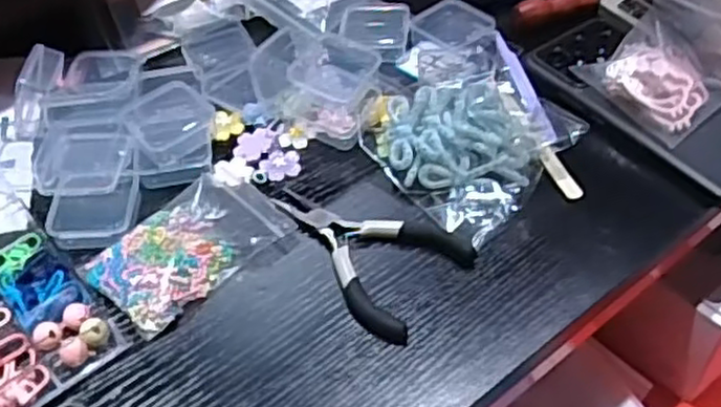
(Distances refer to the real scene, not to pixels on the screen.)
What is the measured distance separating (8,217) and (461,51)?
0.296 metres

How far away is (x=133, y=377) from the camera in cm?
36.5

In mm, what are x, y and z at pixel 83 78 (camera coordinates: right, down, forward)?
(-185, -84, 506)

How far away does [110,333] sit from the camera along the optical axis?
37.0 centimetres

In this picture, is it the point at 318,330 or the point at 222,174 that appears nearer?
the point at 318,330

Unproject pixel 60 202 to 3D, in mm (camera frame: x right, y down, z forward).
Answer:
(-166, 0, 420)

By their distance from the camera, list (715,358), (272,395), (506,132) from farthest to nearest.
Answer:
1. (715,358)
2. (506,132)
3. (272,395)

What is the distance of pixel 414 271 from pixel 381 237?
0.027 m

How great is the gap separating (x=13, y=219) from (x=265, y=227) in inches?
5.71

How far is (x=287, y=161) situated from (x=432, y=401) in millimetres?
172

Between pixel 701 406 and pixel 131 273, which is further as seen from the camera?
pixel 701 406

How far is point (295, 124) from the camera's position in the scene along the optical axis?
469mm

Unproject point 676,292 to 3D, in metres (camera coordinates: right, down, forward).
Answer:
(0.199, 0.056, 0.478)

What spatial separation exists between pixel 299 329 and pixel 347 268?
4.1 centimetres

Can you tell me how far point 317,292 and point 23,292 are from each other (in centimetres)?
14.7

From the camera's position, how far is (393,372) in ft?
1.182

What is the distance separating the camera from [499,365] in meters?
0.361

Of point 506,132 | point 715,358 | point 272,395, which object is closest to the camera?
point 272,395

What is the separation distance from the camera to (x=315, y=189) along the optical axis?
1.442 feet

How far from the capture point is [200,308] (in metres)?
0.386

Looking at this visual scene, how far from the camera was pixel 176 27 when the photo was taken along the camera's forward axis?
523 millimetres

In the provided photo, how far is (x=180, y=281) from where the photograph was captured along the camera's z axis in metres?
0.388

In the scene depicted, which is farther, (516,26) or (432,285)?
(516,26)
